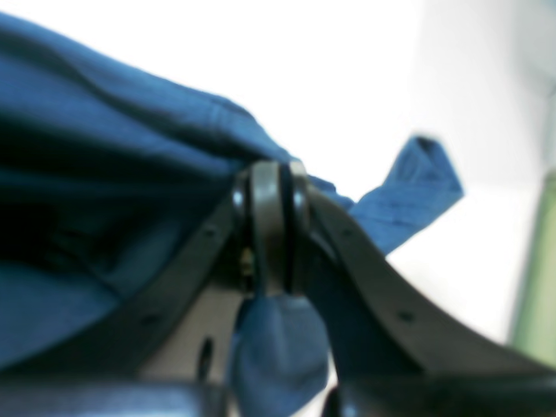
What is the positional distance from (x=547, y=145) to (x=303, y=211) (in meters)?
0.369

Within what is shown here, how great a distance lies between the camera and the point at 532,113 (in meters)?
0.339

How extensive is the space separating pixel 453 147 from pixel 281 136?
6.85 inches

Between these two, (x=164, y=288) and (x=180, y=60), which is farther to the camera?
(x=180, y=60)

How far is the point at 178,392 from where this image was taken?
0.037m

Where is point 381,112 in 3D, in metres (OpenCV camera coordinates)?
(0.094, -0.087, 0.287)

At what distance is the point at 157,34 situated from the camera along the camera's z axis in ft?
0.781

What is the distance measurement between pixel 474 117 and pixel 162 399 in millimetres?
368

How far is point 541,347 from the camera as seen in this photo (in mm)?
284

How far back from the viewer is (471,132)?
313mm

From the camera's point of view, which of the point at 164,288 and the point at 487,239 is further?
the point at 487,239

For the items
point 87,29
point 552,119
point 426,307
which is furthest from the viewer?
point 552,119

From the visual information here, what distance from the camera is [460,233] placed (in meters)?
0.290

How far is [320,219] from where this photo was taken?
0.288 ft

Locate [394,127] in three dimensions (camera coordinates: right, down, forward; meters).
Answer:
(0.106, -0.074, 0.288)

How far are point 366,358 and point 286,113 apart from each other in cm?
22.4

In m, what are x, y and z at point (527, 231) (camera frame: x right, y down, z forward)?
(0.248, 0.023, 0.311)

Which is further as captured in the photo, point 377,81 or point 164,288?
point 377,81

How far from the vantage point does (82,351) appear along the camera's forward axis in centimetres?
5.0

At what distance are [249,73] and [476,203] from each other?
0.241m

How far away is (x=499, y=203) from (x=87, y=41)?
0.379 meters

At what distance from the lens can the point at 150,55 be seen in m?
0.234

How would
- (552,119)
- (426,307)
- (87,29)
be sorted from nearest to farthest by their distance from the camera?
(426,307) → (87,29) → (552,119)
